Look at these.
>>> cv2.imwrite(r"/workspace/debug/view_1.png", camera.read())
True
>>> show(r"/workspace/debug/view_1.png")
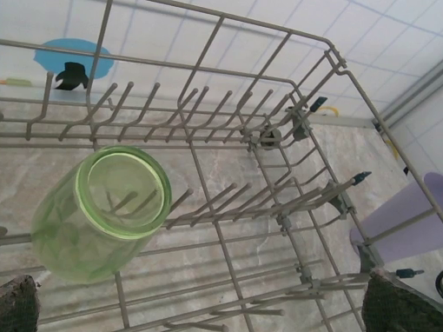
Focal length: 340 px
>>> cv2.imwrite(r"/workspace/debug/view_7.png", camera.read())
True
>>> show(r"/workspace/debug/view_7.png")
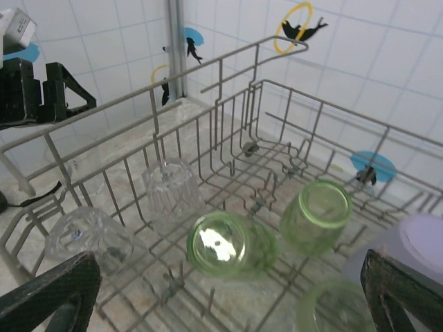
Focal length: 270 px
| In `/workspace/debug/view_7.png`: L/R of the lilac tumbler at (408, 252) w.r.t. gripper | Right. |
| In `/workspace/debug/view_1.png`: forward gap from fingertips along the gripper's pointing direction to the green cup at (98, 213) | 9.7 centimeters. |
